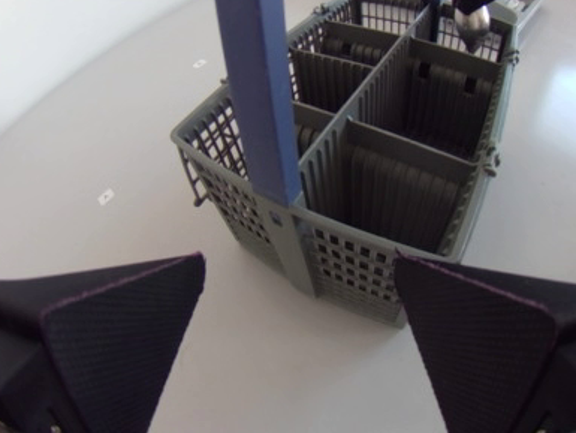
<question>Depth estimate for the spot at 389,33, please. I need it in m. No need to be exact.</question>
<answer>0.22 m</answer>
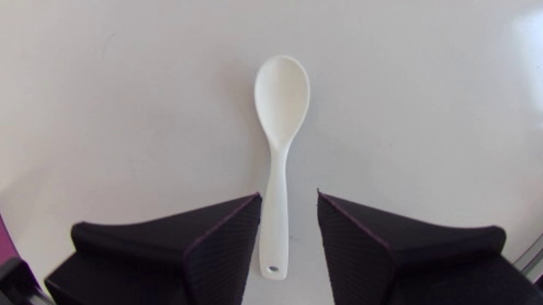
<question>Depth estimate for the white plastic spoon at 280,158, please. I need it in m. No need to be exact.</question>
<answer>0.13 m</answer>
